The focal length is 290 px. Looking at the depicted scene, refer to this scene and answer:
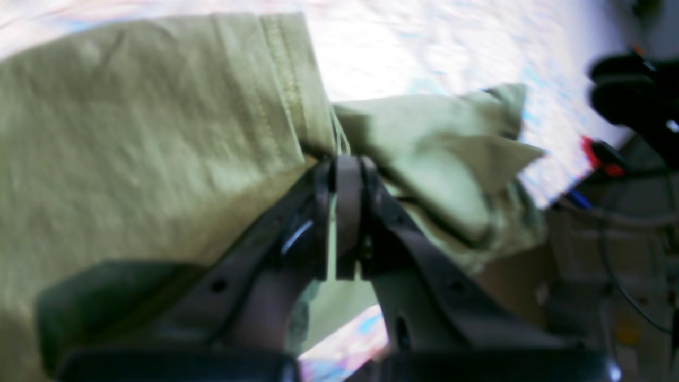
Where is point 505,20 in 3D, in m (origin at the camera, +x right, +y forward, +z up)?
(0.227, 0.404, 0.245)

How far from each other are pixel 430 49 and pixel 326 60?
0.136m

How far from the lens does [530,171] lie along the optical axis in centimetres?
38.2

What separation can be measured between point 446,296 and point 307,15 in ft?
0.734

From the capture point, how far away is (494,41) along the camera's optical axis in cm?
37.8

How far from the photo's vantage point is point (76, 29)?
0.136 metres

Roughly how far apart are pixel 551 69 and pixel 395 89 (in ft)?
1.285

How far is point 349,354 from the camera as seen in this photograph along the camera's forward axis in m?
0.194

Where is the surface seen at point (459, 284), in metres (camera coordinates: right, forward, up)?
(0.025, 0.064, -0.020)

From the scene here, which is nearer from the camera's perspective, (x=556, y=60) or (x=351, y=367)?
(x=351, y=367)

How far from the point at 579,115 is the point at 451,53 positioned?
0.384 meters

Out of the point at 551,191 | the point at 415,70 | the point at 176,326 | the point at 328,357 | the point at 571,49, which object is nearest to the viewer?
the point at 176,326

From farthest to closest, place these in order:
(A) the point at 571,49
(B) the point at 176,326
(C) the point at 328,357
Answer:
(A) the point at 571,49 → (C) the point at 328,357 → (B) the point at 176,326

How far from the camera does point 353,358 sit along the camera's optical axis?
0.195 m

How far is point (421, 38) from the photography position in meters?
0.289

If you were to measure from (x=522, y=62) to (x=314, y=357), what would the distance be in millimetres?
471

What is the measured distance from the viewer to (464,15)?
34.4cm

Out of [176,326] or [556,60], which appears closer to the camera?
[176,326]

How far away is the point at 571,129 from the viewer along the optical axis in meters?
0.496

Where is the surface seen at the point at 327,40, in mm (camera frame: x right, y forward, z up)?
(-14, 221, 119)

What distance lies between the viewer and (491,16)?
38.1 cm

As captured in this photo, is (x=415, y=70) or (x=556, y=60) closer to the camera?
(x=415, y=70)
